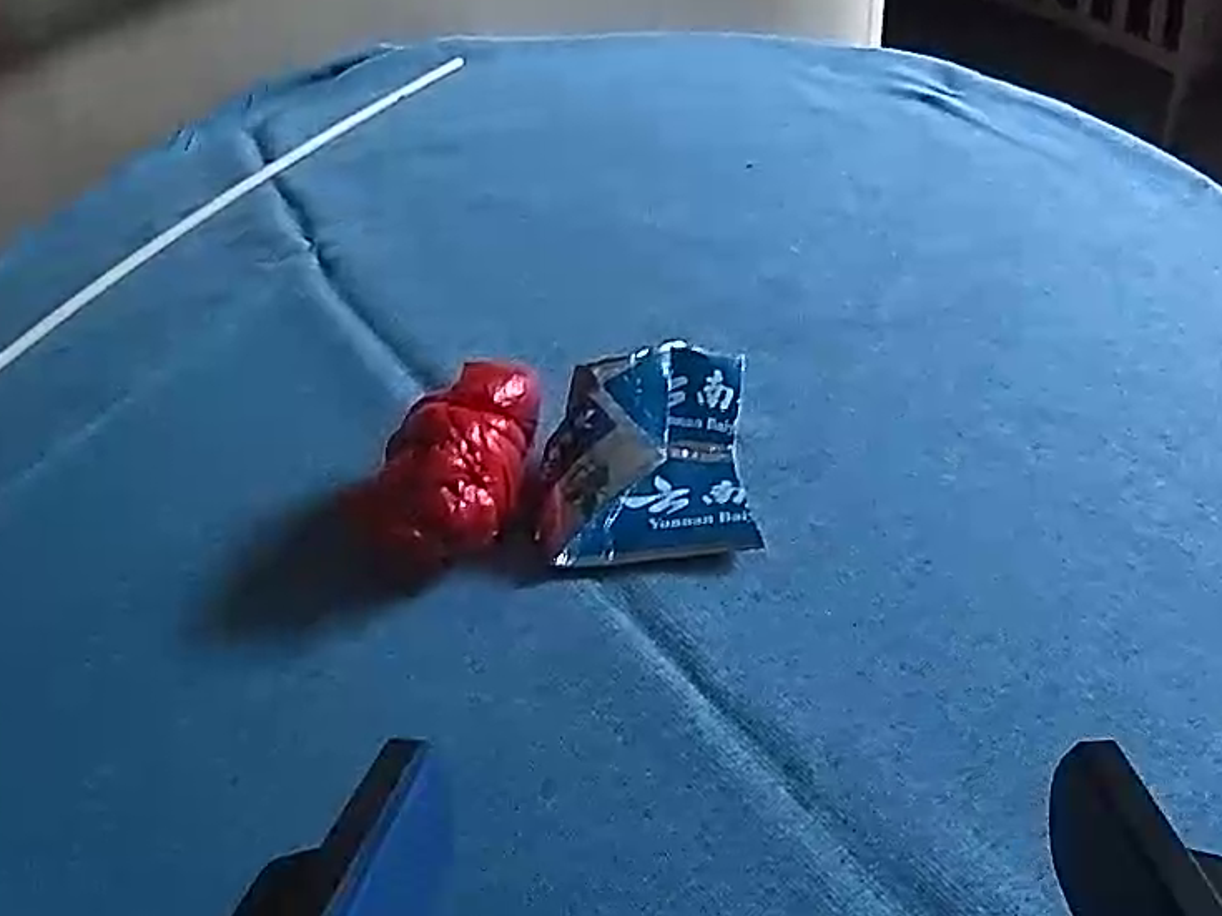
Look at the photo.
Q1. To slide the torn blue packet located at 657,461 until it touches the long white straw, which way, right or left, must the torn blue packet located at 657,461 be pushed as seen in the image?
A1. Left

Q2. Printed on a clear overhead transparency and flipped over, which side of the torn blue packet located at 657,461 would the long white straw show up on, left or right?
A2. Right

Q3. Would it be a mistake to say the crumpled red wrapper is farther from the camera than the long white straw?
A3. Yes

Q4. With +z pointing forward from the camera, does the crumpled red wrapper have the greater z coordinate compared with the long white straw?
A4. No

